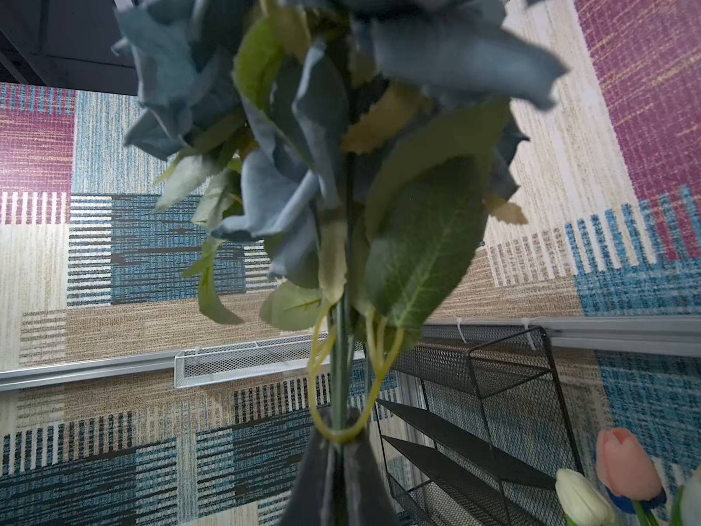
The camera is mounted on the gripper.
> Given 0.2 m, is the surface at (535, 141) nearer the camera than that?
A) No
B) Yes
A
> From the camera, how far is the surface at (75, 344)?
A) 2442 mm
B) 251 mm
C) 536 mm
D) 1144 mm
C
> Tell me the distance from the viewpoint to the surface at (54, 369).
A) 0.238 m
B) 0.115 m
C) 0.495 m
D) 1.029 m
C
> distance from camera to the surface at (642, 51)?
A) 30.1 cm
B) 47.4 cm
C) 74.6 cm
A
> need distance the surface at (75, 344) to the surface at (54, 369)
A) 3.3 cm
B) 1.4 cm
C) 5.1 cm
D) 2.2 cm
C
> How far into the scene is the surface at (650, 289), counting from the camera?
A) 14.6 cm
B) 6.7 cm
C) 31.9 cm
C
